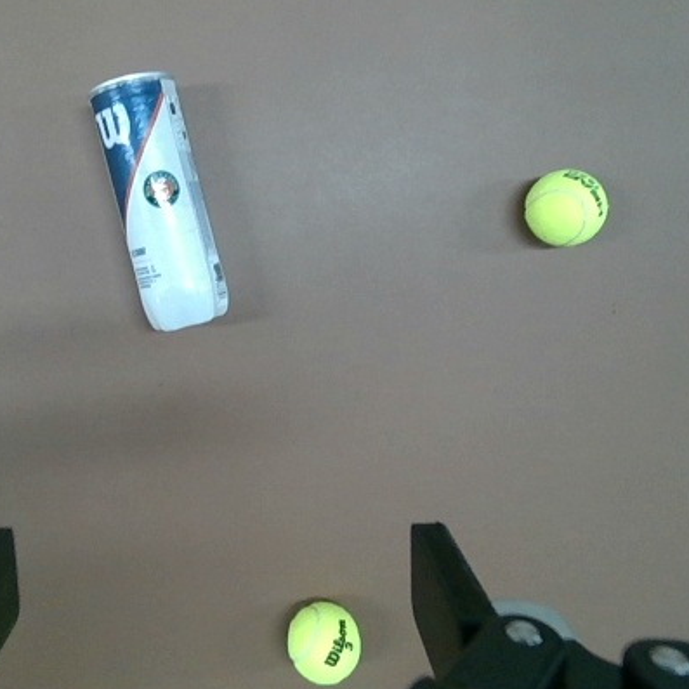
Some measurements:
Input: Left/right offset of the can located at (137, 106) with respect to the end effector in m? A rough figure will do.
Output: left: 0.08 meters
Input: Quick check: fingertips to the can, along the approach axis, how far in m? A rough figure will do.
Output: 0.40 meters
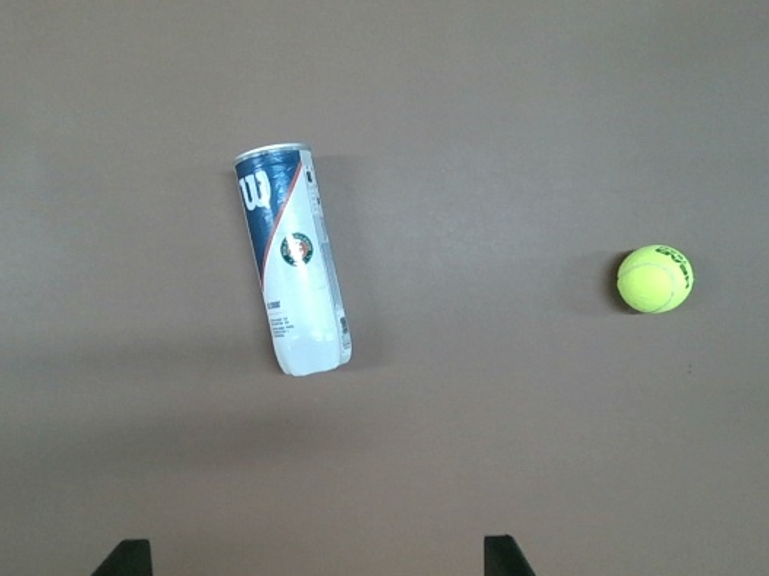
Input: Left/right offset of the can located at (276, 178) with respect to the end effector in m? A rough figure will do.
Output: left: 0.06 meters
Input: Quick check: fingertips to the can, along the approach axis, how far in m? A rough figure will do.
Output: 0.36 meters
